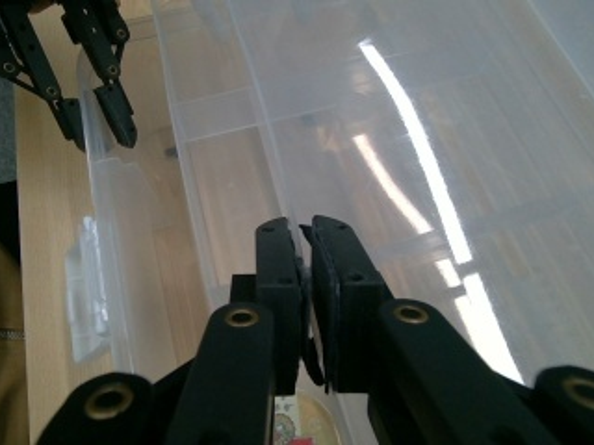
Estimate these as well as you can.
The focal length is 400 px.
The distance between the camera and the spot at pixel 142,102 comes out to 35.1 centimeters.
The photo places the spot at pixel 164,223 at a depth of 30.8 centimeters.
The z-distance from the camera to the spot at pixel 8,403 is 27.9 centimeters.
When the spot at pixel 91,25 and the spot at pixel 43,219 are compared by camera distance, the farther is the spot at pixel 43,219.
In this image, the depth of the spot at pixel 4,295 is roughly 31.2 centimeters.
